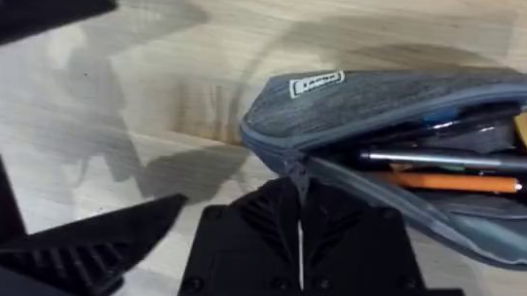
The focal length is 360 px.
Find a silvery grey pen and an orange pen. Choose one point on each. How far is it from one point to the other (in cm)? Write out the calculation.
Silvery grey pen: pixel (440, 159), depth ≈ 24.0 cm
Orange pen: pixel (461, 182), depth ≈ 24.6 cm
Difference across the image ≈ 2.3 cm
Depth difference = 24.6 − 24.0 = 0.6 cm
Straight-line distance = √(difference across the image² + depth difference²) = √(2.3² + 0.6²) = 2.4 cm
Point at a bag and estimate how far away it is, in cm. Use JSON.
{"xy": [392, 98], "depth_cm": 18.9}
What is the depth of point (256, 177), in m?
0.302
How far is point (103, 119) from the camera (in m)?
0.305
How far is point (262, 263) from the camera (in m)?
0.136
